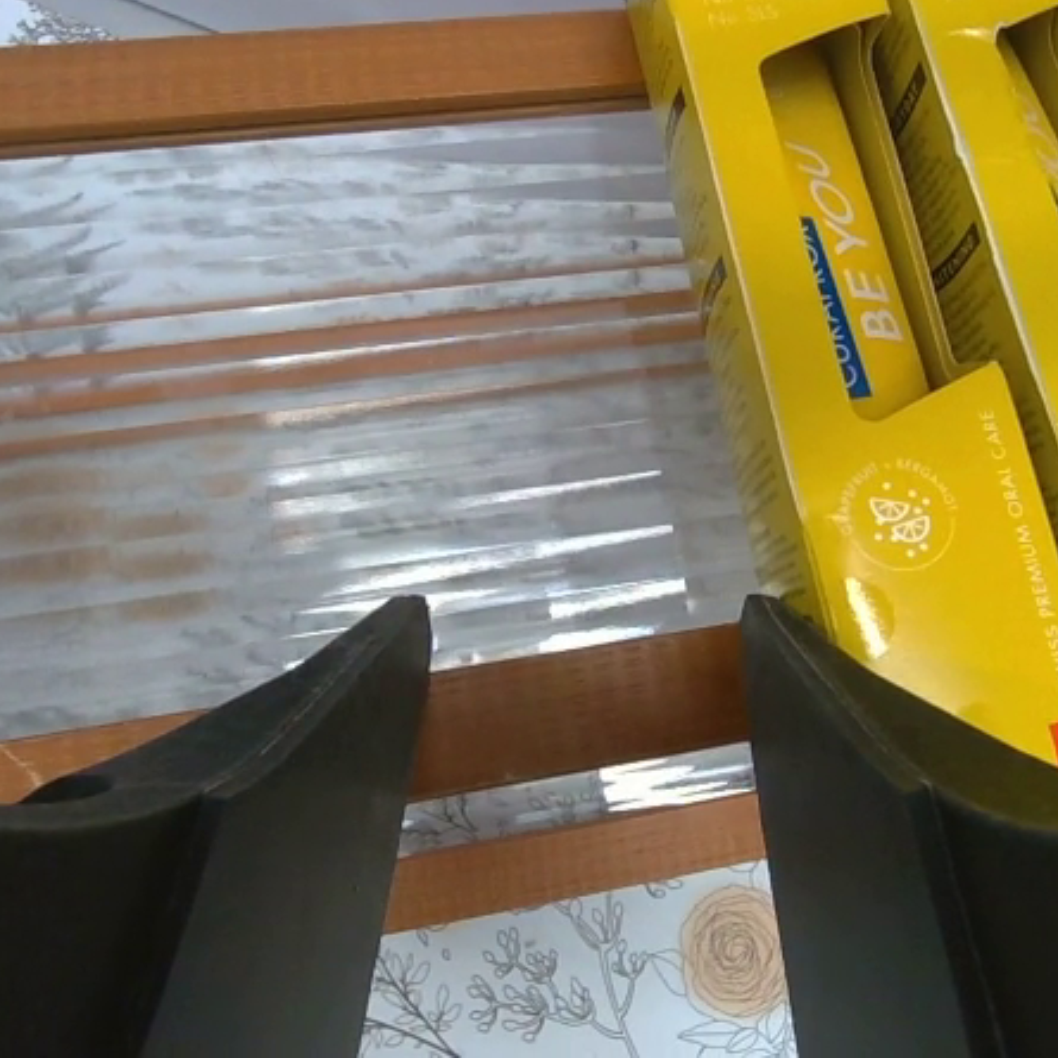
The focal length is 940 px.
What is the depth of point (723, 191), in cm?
13.9
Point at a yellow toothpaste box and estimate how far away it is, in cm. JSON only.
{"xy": [899, 524], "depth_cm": 12.8}
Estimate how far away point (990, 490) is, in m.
0.13
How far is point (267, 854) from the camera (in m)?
0.08
